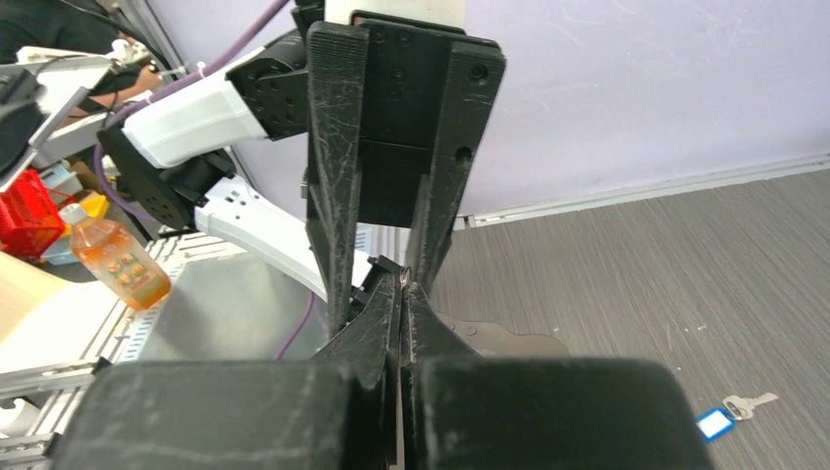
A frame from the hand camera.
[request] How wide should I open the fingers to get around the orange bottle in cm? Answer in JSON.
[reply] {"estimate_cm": 7.7}
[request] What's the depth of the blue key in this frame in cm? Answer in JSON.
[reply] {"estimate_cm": 42.2}
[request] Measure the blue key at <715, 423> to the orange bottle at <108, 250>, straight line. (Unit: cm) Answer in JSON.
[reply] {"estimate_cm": 82.6}
